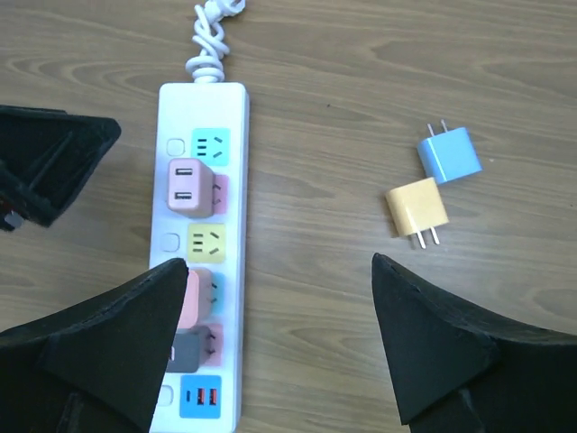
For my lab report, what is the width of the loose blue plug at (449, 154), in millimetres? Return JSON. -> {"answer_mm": 44}
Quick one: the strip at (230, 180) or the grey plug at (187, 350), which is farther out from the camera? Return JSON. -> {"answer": "strip"}
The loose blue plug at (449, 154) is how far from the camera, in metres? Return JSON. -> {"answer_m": 0.308}
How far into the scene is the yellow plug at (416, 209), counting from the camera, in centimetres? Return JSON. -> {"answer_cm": 30.4}
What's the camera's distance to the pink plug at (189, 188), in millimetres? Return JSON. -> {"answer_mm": 266}
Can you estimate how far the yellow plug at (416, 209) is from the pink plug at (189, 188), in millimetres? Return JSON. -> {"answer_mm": 188}
